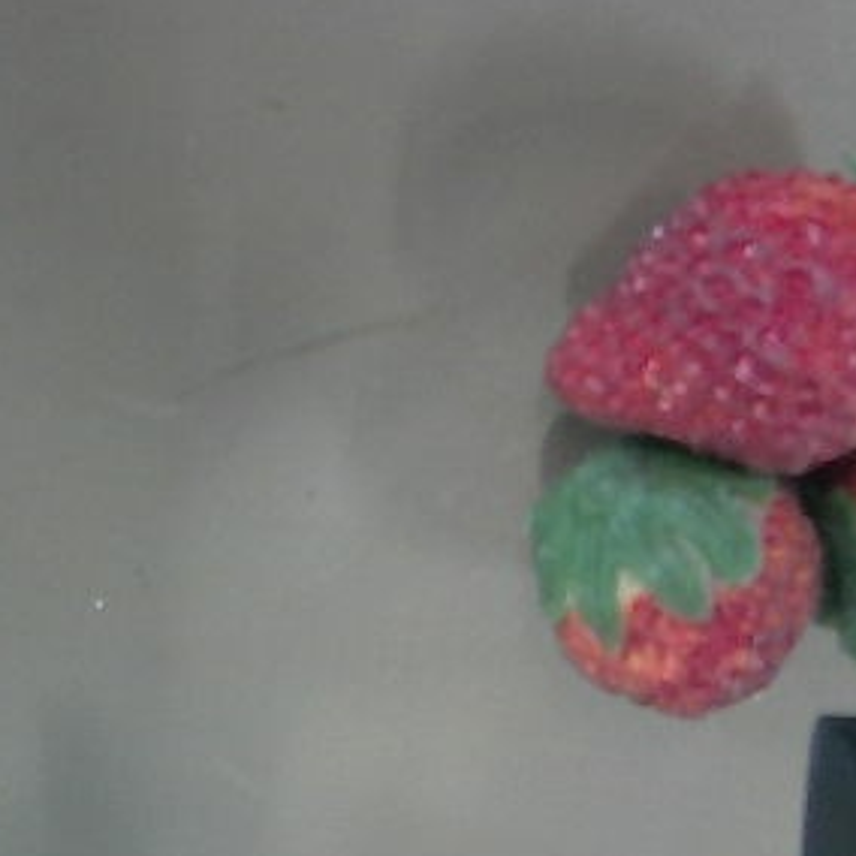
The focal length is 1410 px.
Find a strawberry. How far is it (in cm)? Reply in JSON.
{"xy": [773, 330], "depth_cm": 13.8}
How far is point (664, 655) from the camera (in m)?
0.16
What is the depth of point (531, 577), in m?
0.18
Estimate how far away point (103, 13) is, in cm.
13.8
